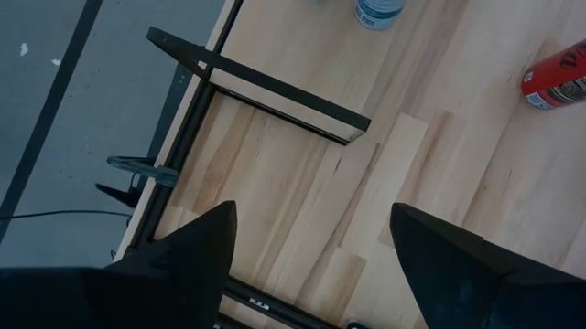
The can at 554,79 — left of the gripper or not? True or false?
false
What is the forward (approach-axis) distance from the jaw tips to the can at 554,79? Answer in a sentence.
The can at 554,79 is 10.0 in ahead.
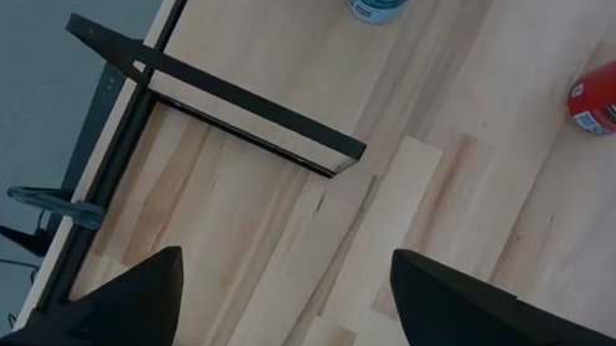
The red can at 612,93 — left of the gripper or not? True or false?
false
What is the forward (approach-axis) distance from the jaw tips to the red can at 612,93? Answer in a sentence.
The red can at 612,93 is 9.9 in ahead.
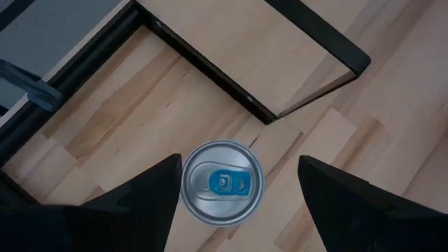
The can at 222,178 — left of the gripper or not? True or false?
true
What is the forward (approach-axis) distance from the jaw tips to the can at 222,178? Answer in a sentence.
The can at 222,178 is 0.6 in ahead.
